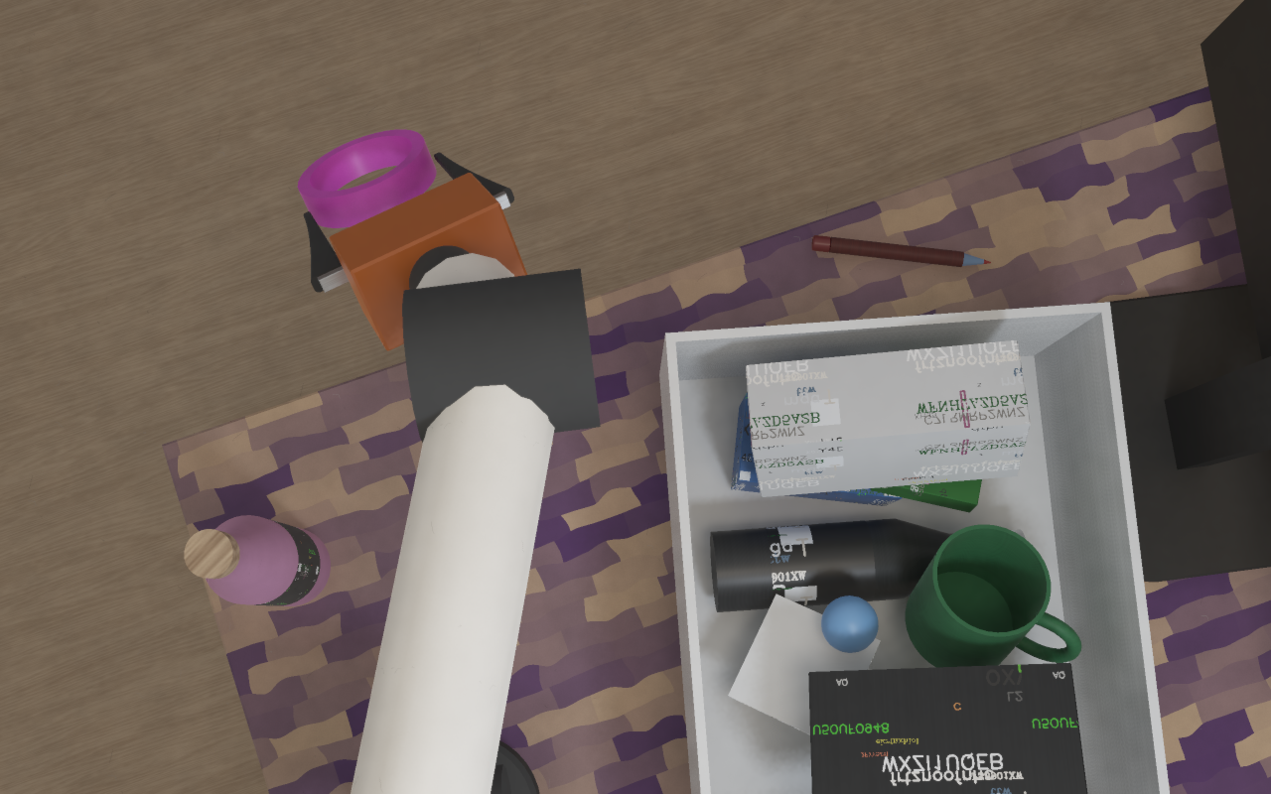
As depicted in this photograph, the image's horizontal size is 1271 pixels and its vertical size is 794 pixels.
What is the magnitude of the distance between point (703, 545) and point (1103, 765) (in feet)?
1.080

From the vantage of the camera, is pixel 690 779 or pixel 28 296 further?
pixel 28 296

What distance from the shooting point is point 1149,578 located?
1137mm

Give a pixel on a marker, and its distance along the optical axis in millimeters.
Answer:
(894, 251), 1171 millimeters

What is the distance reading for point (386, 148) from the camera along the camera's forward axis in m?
1.077

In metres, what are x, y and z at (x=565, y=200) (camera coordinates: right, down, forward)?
(-0.098, -0.275, 2.093)

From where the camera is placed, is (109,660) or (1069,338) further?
(109,660)

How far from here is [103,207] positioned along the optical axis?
2.086 meters

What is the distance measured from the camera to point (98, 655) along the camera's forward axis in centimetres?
199.5

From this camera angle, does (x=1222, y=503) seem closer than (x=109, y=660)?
Yes

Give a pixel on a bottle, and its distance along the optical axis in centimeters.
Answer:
(820, 562), 108.4 centimeters

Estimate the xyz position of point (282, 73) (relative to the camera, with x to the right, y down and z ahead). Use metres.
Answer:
(-0.500, -0.458, 2.117)

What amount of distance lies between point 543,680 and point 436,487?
42.6 cm

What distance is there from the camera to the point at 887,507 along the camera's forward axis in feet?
3.774

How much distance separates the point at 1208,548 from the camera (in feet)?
3.742

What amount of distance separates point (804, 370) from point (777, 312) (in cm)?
19.8

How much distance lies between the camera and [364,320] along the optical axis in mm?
2065

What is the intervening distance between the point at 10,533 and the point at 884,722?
1455 millimetres

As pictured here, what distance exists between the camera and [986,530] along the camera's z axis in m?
1.023
